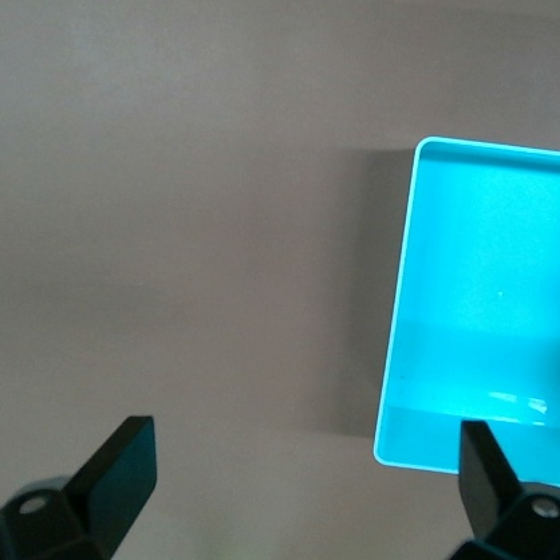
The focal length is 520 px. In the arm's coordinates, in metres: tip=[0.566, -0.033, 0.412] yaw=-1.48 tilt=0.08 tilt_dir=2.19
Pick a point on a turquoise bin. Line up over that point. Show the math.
Turquoise bin: pixel (537, 257)
Going straight down, the gripper lands at: (358, 238)
Offset right in the image ~ 0.186 m
Offset up in the image ~ -0.021 m
Image right, in the arm's axes = (cos(yaw), sin(yaw)) = (cos(-1.48), sin(-1.48)) = (0.091, -0.996)
Image up, in the arm's axes = (-sin(yaw), cos(yaw)) = (0.996, 0.091)
Move = offset right * image right + offset up * image up = 0.186 * (0.091, -0.996) + (-0.021) * (0.996, 0.091) = (-0.004, -0.187) m
Target = tip + move = (0.566, -0.033) + (-0.004, -0.187) = (0.562, -0.220) m
Distance to move = sqrt((-0.004)**2 + (-0.187)**2) = 0.187 m
Lined up already (within 0.02 m)? 0.187 >= 0.02, so no
